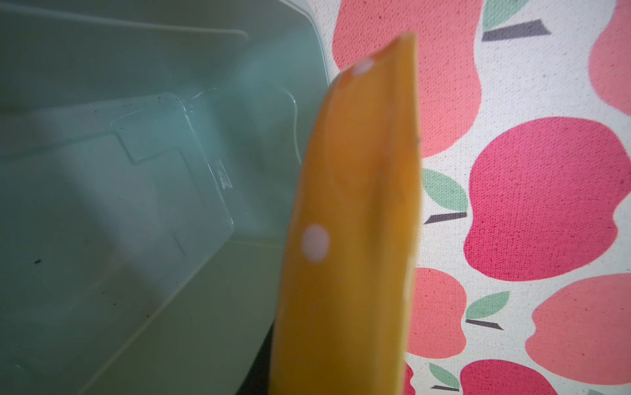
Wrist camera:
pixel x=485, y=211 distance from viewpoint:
25.3 centimeters
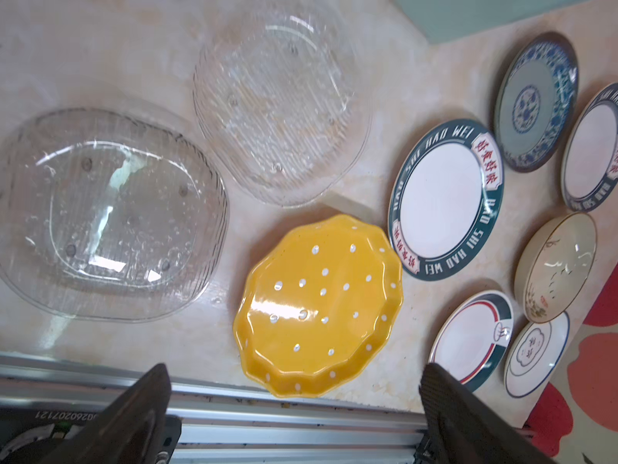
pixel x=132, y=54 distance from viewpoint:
17.3 centimeters
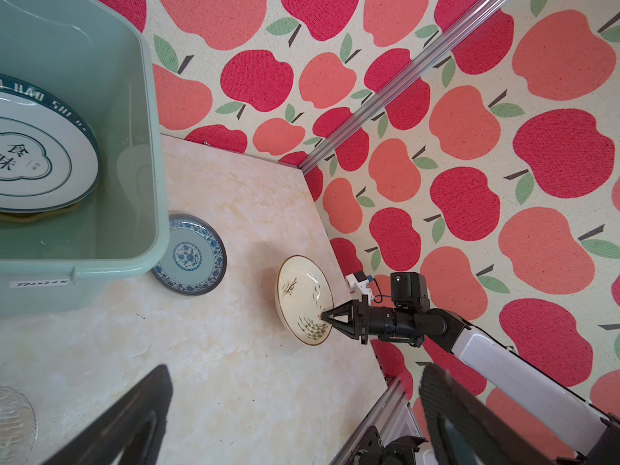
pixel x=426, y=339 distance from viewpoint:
77.3 centimeters
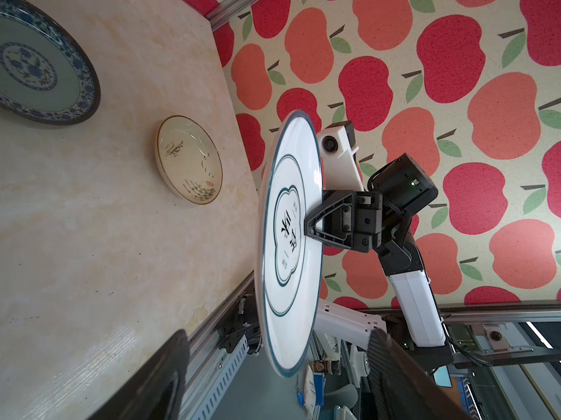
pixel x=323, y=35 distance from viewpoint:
66.1 centimeters
